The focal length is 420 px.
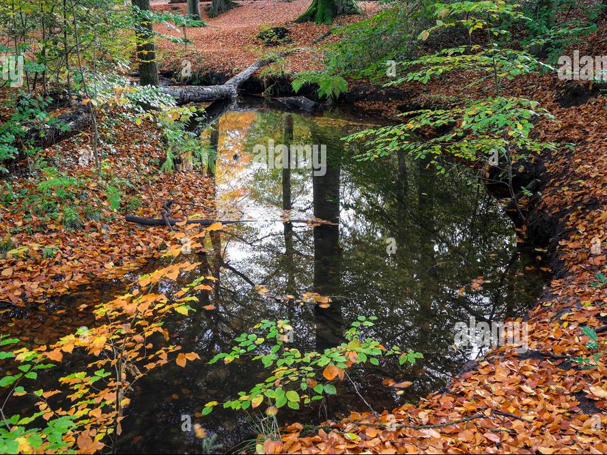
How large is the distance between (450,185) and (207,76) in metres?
11.6

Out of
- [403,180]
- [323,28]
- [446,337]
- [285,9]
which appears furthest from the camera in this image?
[285,9]

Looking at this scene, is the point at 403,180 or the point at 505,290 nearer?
the point at 505,290

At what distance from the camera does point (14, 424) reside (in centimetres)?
310

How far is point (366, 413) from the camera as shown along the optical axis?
3.75 meters

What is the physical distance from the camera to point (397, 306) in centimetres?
523

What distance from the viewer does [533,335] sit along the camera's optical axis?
4.20 metres

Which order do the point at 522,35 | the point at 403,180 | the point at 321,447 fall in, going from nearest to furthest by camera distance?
the point at 321,447 → the point at 403,180 → the point at 522,35

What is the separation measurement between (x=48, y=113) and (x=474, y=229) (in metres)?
7.53

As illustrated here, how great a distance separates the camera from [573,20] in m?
11.3

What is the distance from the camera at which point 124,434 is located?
3.50 meters

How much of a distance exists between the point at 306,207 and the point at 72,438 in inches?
219

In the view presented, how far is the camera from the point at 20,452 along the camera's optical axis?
2204 millimetres

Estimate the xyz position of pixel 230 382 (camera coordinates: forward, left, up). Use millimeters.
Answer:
(4073, 694, -1441)

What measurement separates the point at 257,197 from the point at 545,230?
199 inches

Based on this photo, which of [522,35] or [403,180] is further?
[522,35]

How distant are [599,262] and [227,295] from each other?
429 centimetres

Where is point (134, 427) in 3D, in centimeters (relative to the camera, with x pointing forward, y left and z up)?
(356, 139, -163)

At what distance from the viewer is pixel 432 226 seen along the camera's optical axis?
7205 millimetres

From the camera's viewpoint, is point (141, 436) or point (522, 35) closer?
point (141, 436)

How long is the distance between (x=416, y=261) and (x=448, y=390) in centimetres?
255

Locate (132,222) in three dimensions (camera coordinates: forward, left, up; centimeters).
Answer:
(671, 277, 10)

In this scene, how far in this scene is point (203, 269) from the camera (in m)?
6.01
